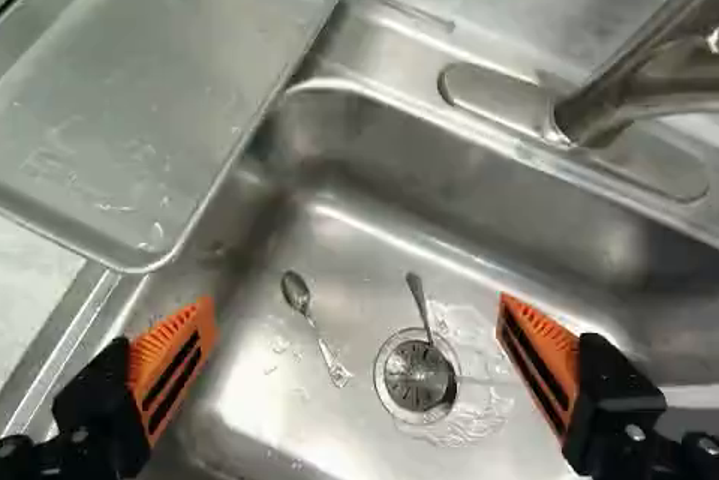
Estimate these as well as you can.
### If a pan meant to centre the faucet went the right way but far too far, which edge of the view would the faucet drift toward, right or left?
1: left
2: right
1

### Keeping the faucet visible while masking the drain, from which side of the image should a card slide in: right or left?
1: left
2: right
1

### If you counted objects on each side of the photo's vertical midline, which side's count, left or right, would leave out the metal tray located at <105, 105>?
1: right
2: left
1

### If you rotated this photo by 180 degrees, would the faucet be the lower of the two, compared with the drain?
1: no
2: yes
2

